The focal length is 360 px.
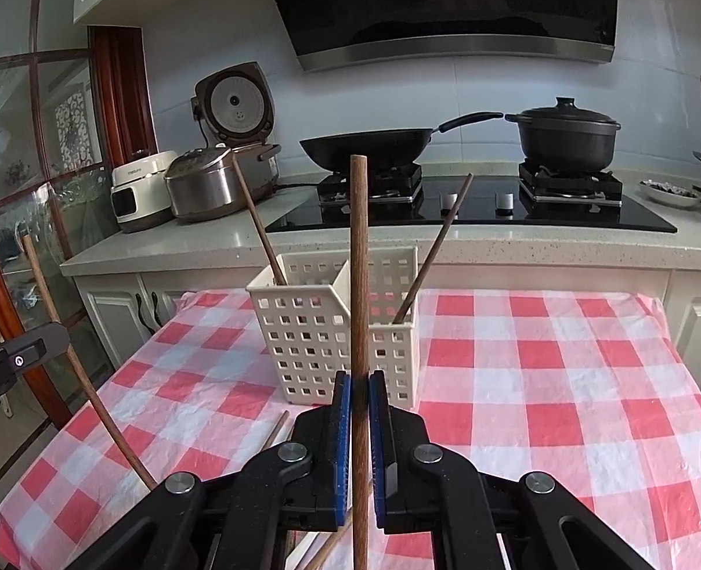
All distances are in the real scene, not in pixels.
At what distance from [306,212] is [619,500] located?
0.725 m

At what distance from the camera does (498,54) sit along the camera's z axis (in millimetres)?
822

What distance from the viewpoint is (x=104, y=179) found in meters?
1.303

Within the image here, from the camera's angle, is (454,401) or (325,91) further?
(325,91)

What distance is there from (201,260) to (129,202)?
512 mm

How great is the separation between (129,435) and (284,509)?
411mm

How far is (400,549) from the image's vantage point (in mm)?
213

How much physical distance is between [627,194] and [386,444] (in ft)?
3.108

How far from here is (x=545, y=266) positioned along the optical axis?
498 mm

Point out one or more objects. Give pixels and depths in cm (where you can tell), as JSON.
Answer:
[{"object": "red-checked tablecloth", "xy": [560, 394], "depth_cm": 32.2}, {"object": "wok", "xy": [368, 148]}, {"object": "white perforated utensil basket", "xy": [325, 345], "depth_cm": 32.8}, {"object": "wood-framed glass door", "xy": [3, 174]}, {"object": "black pot", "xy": [566, 136], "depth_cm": 56.9}]

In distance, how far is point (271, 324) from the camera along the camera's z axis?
331mm

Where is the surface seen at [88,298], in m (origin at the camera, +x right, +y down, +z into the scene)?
(-0.826, 0.035, 0.909)

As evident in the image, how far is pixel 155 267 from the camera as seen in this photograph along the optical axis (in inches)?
28.33

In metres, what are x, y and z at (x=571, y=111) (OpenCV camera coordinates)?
(0.451, -0.361, 0.571)

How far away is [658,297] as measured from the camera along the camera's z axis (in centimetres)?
45.4

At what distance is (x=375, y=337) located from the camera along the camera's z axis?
1.026 feet

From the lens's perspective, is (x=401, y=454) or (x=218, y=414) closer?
(x=401, y=454)

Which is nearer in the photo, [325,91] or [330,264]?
[330,264]
